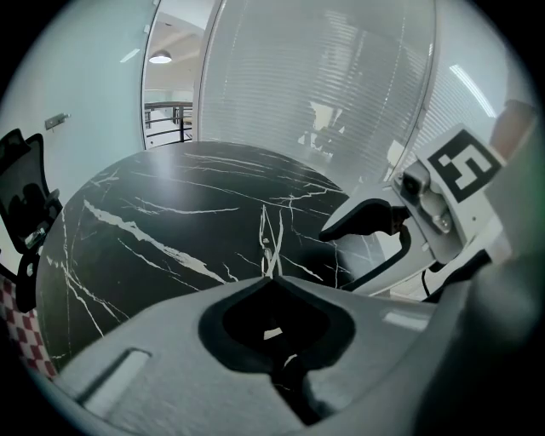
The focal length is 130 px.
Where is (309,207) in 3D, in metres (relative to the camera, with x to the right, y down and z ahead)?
(0.083, -0.018, 0.276)

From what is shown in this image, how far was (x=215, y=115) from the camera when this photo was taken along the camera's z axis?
0.58m

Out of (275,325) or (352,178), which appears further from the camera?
(352,178)

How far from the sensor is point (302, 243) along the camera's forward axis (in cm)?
19.3

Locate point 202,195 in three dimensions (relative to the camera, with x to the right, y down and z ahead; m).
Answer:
(-0.131, -0.038, 0.223)

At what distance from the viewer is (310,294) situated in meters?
0.07

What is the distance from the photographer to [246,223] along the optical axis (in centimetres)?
19.8

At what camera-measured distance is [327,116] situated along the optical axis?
0.45 meters

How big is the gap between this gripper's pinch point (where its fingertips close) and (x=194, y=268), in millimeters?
97

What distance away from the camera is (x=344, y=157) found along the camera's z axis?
0.52 m

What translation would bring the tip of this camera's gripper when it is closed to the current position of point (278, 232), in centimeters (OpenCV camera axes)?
(0.3, -2.8, 9.1)

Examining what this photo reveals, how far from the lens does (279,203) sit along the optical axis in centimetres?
26.2

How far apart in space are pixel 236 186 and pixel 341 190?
350 millimetres

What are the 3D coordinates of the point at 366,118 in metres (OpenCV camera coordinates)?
(0.397, -0.408, 0.390)

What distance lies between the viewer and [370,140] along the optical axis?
0.43 m

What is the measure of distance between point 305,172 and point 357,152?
29.5cm

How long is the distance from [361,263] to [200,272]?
241 millimetres

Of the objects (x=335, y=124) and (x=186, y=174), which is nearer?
(x=186, y=174)

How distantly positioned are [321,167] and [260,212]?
19.41 inches

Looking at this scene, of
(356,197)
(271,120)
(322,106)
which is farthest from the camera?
(271,120)

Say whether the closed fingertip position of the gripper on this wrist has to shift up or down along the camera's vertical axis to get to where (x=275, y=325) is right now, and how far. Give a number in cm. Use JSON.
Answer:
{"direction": "down", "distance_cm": 6.9}

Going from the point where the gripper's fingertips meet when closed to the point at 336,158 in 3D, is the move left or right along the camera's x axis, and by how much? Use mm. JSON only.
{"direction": "right", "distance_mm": 292}

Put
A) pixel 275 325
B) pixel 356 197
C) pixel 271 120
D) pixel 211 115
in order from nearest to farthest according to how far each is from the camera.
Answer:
pixel 275 325 → pixel 356 197 → pixel 271 120 → pixel 211 115

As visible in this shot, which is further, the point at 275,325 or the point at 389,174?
the point at 389,174

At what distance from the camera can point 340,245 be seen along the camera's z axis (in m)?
0.21

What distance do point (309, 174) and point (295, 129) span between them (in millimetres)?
267

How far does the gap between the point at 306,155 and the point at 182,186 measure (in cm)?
53.9
